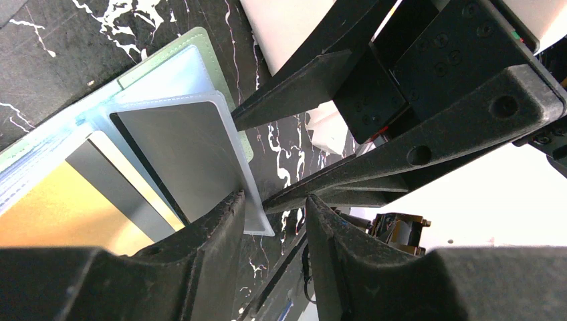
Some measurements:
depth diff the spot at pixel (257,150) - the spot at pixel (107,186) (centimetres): 13.4
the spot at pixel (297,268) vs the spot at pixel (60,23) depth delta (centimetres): 28.9
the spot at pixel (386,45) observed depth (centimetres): 15.4
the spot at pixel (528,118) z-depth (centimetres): 9.6
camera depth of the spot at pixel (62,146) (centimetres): 11.2
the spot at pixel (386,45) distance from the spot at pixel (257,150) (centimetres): 14.2
